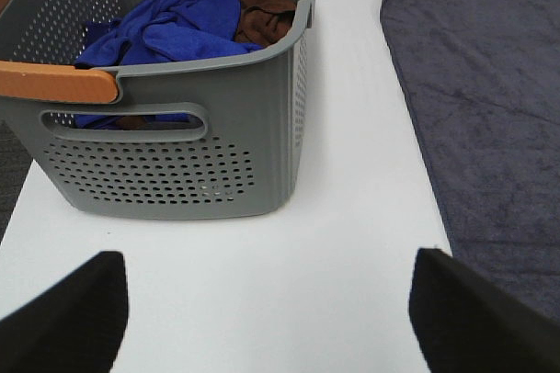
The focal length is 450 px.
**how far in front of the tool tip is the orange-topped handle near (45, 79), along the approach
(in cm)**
19.1

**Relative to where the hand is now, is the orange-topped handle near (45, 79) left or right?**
left

